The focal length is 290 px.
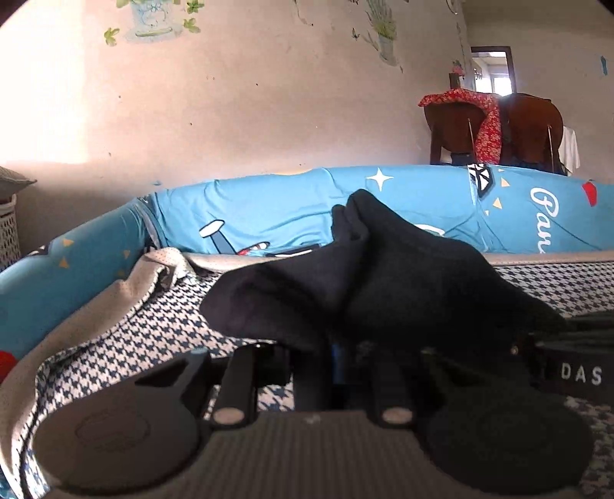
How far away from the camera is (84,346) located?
306 millimetres

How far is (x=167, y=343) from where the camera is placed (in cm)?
34.5

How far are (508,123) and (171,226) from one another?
1.403 metres

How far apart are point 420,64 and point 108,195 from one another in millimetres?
1893

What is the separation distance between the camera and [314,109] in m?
1.008

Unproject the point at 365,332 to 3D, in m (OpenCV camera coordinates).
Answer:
(0.028, 0.037, 0.146)

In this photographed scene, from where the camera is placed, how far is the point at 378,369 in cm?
8.1

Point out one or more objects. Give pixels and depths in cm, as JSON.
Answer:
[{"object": "wall", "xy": [250, 108], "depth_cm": 83.6}, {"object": "chair", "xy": [533, 123], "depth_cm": 87.4}, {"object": "garment", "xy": [403, 276], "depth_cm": 15.9}, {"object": "bumper", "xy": [269, 215], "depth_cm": 53.5}]

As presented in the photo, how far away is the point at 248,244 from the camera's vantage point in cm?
55.3

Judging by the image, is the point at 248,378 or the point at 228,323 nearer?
the point at 248,378

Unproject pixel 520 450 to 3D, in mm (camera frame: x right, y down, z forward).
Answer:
(44, 40, 37)

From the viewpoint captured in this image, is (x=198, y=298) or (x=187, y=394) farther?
(x=198, y=298)

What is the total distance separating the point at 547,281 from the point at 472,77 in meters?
2.939

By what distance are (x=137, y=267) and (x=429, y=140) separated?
69.06 inches

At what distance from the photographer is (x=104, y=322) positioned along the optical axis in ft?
1.207

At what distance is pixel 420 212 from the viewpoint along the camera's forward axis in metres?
0.485

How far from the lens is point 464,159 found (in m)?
1.330

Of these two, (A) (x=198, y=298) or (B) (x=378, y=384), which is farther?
(A) (x=198, y=298)
